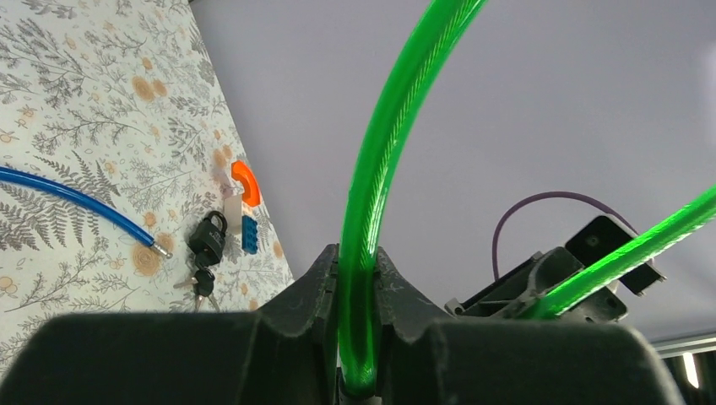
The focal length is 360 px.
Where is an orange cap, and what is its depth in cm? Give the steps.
Pixel: (242, 175)
Endpoints: (236, 161), (256, 205)
Span in the image = sqrt((256 - 236)^2 + (205 - 161)^2) = 48 px
True span ≈ 8.7 cm
Distance from the camera = focal length * true span / span in the image = 360 * 8.7 / 48 = 65.2 cm
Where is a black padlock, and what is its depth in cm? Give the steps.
Pixel: (207, 240)
Endpoints: (191, 234), (225, 242)
Span in the image = sqrt((225 - 191)^2 + (242 - 234)^2) = 35 px
True span ≈ 5.4 cm
Distance from the camera = focal length * true span / span in the image = 360 * 5.4 / 35 = 55.5 cm
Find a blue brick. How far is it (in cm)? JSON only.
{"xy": [249, 225], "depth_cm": 63.8}
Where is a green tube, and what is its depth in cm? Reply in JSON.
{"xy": [388, 121], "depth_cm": 10.0}
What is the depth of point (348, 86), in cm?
77.2
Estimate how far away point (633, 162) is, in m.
0.705
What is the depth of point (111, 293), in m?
0.402
